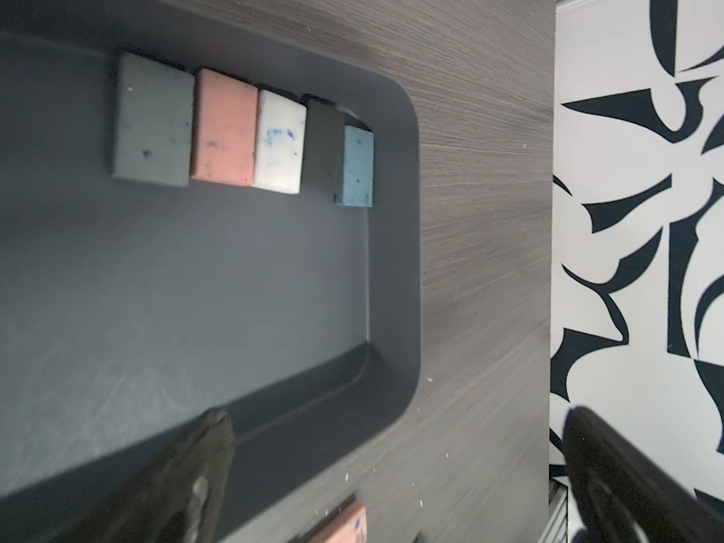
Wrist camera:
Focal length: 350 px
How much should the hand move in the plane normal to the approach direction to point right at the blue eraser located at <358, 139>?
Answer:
You'd move 0.7 in left and 1.6 in up.
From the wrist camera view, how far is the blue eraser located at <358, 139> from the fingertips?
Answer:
6.1 in from the fingertips.
